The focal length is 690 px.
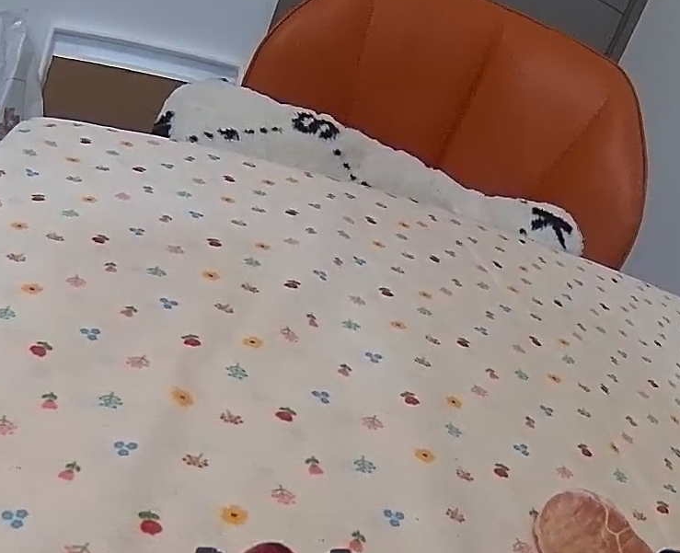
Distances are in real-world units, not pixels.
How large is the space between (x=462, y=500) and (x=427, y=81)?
0.656m

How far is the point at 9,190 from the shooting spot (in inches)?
11.93

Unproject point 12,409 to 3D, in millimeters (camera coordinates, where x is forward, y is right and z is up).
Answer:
(189, -100, -38)

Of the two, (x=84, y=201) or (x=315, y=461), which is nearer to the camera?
(x=315, y=461)

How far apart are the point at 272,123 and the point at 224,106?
0.057m

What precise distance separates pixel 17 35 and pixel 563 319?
1.287 metres

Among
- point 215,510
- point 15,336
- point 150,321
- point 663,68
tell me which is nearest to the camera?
point 215,510

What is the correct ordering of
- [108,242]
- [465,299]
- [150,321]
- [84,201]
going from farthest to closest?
[465,299]
[84,201]
[108,242]
[150,321]

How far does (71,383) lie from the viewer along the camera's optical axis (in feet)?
0.685

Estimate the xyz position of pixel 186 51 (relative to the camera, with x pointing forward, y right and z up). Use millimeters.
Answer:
(1547, -349, 544)

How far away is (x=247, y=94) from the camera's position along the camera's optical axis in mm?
731

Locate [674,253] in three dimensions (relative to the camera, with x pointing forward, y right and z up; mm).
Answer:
(1396, 741, 78)

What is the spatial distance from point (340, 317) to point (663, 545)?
0.174 m

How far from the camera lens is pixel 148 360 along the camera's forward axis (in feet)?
0.765

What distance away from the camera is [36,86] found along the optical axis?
54.07 inches

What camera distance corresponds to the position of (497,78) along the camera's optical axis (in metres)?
0.800

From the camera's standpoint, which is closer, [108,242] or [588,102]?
[108,242]

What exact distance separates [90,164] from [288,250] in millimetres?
122

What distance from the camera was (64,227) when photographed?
0.291m

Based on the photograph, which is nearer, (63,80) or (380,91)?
(380,91)

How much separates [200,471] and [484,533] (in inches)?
3.90

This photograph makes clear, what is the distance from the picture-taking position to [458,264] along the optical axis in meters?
0.412

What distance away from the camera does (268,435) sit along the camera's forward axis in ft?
0.729
